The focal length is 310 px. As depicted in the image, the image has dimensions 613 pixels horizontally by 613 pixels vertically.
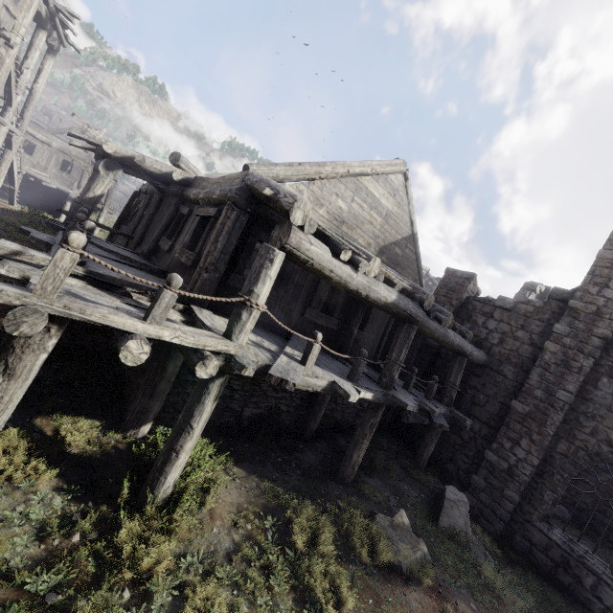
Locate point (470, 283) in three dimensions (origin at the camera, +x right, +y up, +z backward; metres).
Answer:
(7.12, 1.02, -13.29)

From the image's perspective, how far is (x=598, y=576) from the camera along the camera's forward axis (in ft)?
27.6

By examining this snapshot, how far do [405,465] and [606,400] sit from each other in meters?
6.45

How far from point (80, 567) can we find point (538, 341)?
13490mm

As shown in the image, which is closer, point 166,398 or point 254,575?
point 254,575

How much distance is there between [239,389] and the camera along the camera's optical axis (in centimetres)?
771

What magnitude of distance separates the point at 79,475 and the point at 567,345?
44.4ft

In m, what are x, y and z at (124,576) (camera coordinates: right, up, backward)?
(-2.27, -3.36, -3.82)

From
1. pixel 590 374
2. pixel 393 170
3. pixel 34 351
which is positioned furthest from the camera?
pixel 590 374

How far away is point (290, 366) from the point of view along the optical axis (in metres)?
5.39

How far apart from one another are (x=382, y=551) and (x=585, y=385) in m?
8.87

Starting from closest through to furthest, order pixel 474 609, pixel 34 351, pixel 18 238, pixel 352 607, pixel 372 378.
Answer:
pixel 34 351
pixel 352 607
pixel 474 609
pixel 372 378
pixel 18 238

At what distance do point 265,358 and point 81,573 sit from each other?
3.47 m

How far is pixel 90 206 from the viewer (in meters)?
8.84

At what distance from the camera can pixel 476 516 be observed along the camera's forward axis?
10.4 meters

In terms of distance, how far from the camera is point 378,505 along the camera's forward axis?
24.1ft

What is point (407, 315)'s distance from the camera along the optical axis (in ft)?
24.4

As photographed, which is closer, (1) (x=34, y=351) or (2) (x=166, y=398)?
(1) (x=34, y=351)

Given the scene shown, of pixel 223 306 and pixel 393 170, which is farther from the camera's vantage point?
pixel 393 170

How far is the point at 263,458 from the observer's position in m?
7.50

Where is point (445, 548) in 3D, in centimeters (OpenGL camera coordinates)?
(304, -527, -668)

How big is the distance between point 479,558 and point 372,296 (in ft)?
22.8

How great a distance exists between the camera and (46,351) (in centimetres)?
345
